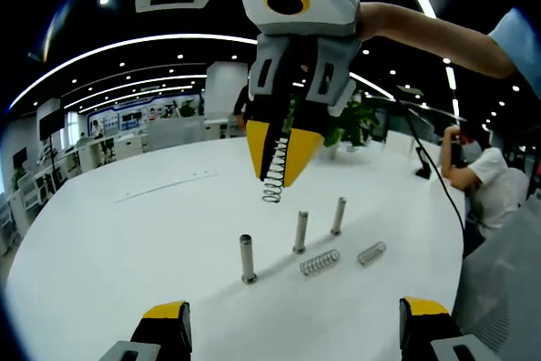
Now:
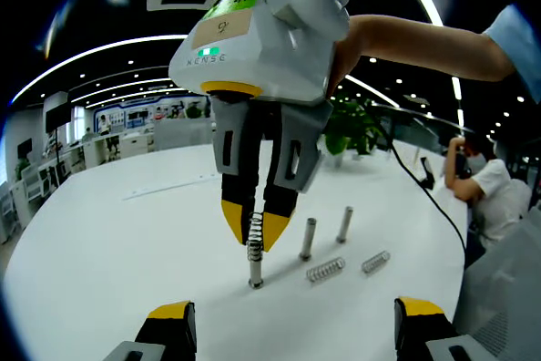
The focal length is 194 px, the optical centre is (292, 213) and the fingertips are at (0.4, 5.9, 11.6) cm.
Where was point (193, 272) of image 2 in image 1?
[188, 270]
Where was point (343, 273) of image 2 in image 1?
[338, 265]
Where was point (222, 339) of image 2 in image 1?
[217, 337]
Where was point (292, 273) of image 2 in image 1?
[286, 266]
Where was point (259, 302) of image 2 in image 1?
[253, 298]
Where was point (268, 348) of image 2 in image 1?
[263, 345]
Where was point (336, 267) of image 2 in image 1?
[330, 259]
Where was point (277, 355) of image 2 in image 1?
[272, 352]
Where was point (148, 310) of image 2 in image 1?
[144, 310]
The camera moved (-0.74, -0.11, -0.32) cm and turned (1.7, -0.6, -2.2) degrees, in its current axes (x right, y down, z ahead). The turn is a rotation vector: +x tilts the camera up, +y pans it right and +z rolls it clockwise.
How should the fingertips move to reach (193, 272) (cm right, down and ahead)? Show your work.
In image 1: (188, 270)
Lens distortion: too large to triangulate
Depth by eye ≈ 20.9 cm
Right of the camera ≈ -12.2 cm
Down from the camera ≈ 7.2 cm
From the fingertips = (right, down, depth) - fingertips = (-12.2, 7.2, 20.9) - (0.4, 5.9, 11.6) = (-12.6, 1.3, 9.3) cm
Between the fingers? no
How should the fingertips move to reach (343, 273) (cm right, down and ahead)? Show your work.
In image 1: (338, 265)
Lens distortion: small
With the camera's turn undone = (338, 265) rotated by (-1.7, 0.6, 2.2) degrees = (338, 273)
Parallax in x = 338 - 343 = -5 px, too small to triangulate
Depth by eye ≈ 24.1 cm
Right of the camera ≈ 6.8 cm
Down from the camera ≈ 7.9 cm
From the fingertips = (right, down, depth) - fingertips = (6.8, 7.9, 24.1) - (0.4, 5.9, 11.6) = (6.4, 2.0, 12.5) cm
Between the fingers? no
